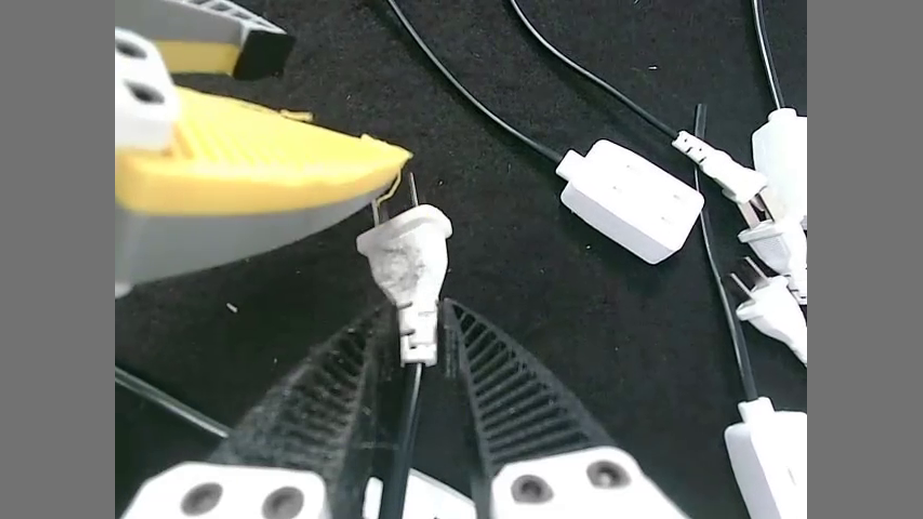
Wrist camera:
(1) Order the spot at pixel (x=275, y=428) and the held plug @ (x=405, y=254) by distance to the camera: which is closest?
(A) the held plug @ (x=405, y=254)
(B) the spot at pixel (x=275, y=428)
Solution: B
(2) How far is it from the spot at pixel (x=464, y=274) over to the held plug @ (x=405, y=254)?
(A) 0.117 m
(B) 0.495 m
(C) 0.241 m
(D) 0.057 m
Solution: D
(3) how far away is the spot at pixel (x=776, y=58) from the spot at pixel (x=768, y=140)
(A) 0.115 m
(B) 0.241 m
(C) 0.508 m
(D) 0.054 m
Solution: D
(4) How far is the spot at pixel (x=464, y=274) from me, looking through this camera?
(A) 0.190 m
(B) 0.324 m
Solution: A
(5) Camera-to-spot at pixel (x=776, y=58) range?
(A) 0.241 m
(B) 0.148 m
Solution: A
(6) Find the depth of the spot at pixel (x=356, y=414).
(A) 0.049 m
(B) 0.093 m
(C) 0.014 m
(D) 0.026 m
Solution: B
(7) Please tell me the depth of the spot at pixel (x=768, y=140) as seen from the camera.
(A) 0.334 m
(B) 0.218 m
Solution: B
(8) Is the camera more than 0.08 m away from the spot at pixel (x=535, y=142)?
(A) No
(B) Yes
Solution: B
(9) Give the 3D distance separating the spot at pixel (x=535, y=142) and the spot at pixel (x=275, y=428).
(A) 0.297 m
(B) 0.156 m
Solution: B
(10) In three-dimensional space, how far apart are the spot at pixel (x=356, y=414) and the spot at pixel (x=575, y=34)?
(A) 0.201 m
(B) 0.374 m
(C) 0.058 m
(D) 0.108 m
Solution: A
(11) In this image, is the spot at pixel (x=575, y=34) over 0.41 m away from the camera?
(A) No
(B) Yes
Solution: A
